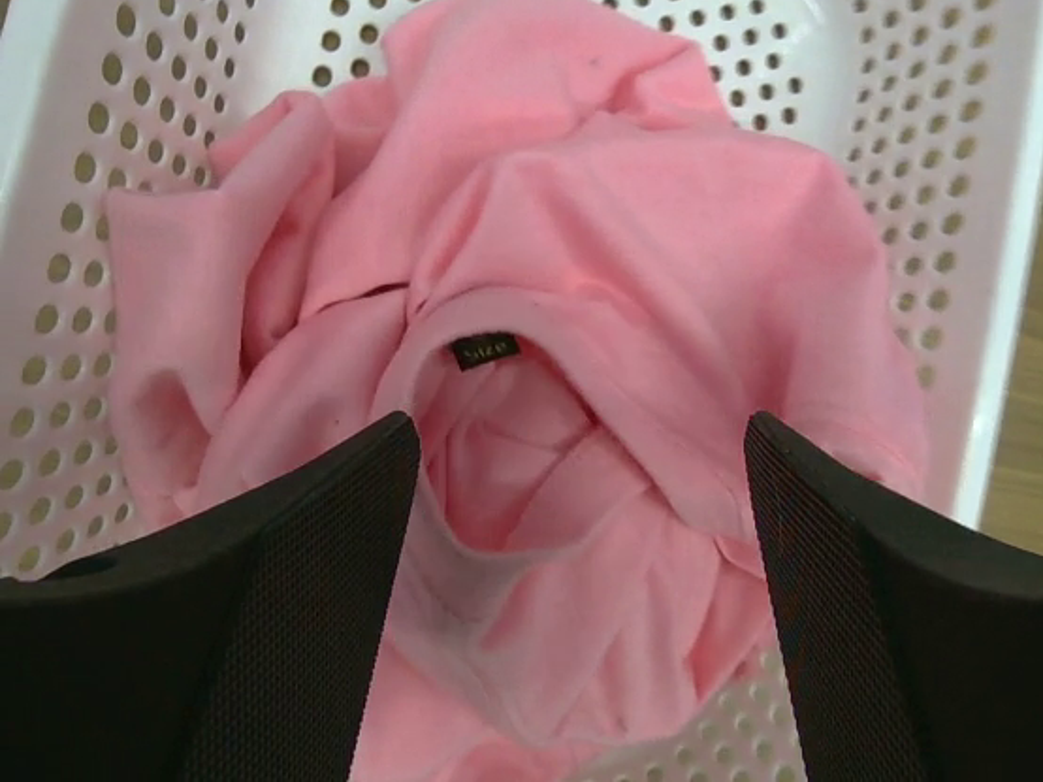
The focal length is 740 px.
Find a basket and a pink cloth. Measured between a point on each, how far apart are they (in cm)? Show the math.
Basket: at (876, 17), depth ≈ 26.0 cm
Pink cloth: at (546, 179), depth ≈ 19.5 cm
Offset across the image ≈ 13.3 cm
Depth offset = 26.0 - 19.5 = 6.5 cm
Total distance = √(offset across the image² + depth offset²) = √(13.3² + 6.5²) = 14.8 cm
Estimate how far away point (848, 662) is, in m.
0.090
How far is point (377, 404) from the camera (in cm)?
18.3
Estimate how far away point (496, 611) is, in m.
0.181
